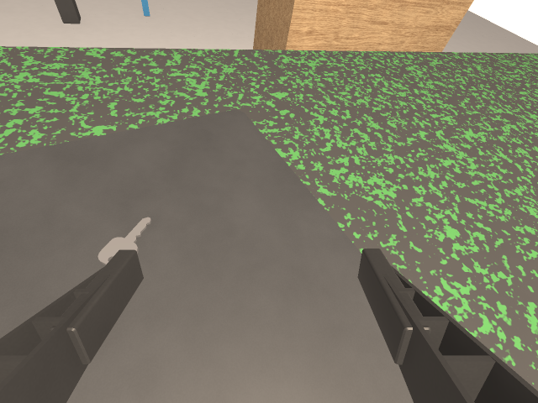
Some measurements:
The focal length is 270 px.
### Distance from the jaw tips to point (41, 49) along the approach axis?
262 millimetres along the approach axis.

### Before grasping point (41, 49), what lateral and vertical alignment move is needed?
That's 260 millimetres left and 104 millimetres up.

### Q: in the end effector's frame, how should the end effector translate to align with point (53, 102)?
The offset is 202 millimetres left and 52 millimetres up.

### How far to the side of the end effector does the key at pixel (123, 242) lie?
I'd say 89 millimetres left.

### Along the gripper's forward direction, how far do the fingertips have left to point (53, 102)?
Estimated 178 millimetres.

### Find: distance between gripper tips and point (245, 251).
Estimated at 74 millimetres.

